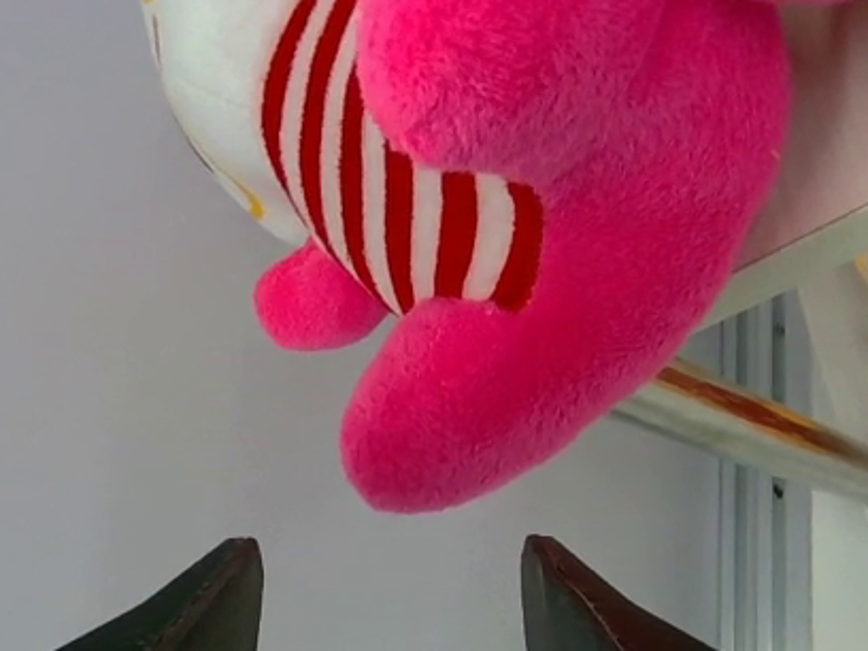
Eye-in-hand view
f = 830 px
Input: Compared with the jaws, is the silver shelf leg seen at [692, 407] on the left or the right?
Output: right
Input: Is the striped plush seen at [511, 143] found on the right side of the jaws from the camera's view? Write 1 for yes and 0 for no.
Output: 1
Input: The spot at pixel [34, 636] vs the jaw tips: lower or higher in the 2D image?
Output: lower
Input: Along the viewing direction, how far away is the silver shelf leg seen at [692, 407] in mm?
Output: 251 mm
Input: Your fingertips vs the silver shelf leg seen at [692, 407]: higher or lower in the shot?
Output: lower
